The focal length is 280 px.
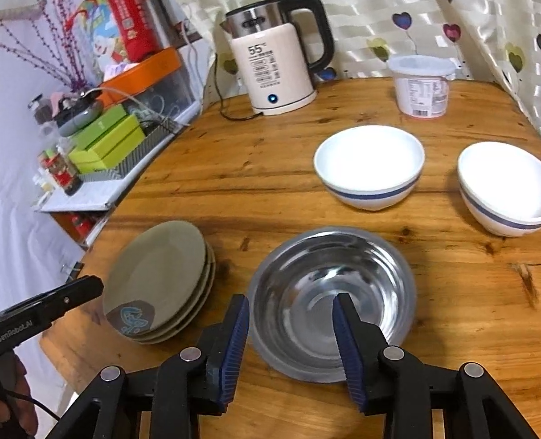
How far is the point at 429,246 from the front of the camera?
0.23 metres

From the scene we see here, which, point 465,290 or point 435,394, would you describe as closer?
point 435,394

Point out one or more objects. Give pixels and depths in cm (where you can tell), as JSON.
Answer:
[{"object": "tub", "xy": [420, 86], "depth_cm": 33.1}, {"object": "steel bowl", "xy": [328, 296]}, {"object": "kettle", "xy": [273, 62], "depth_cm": 45.6}]

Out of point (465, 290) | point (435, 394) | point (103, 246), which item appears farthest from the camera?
point (103, 246)

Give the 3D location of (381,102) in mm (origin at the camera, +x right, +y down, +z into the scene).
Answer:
(204, -223, 452)

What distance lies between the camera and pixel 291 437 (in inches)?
6.11

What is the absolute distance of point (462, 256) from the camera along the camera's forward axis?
207 millimetres

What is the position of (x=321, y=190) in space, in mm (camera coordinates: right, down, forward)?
(61, -35, 329)

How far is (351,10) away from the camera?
0.48 meters

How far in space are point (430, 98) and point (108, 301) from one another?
0.52 metres

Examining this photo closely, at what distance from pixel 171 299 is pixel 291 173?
22.5cm

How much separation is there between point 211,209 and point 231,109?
0.38 metres

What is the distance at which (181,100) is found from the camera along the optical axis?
79.1cm

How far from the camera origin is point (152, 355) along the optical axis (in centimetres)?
24.2

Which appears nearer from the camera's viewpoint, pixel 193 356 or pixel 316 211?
pixel 193 356

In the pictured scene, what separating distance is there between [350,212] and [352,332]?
215mm

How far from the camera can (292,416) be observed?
167 mm

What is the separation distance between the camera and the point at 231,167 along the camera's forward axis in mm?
435
